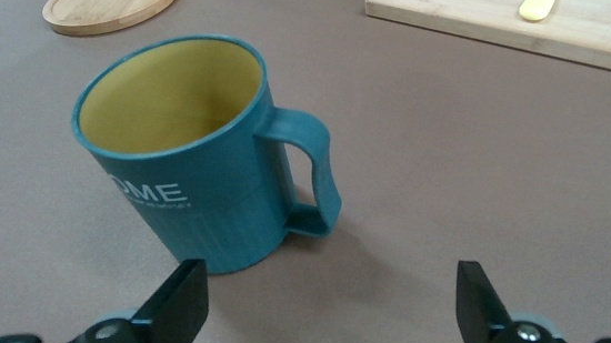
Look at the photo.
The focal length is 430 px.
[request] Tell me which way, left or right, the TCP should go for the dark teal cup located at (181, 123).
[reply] left
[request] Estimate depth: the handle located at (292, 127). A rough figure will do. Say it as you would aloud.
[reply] one hundred eighty millimetres
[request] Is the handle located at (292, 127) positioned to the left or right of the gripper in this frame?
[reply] left
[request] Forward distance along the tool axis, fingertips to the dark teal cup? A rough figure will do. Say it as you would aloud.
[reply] eighty-one millimetres
